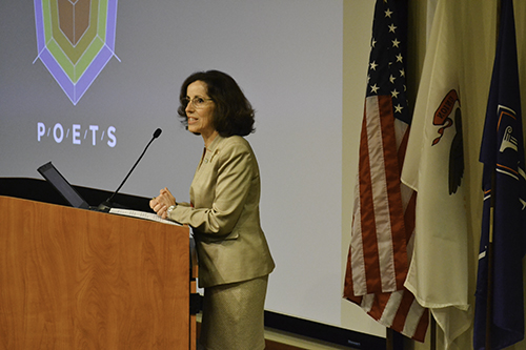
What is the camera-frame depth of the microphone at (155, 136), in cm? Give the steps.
Opposite edges: (161, 129), (101, 211)
Real size parallel to the image plane ≈ 36.4 cm
Apparent size = √((161 − 101)² + (211 − 129)²) = 102 px
Focal length ≈ 1320 px
Depth = focal length × real size / apparent size = 1320 × 36.4 / 102 = 471.1 cm
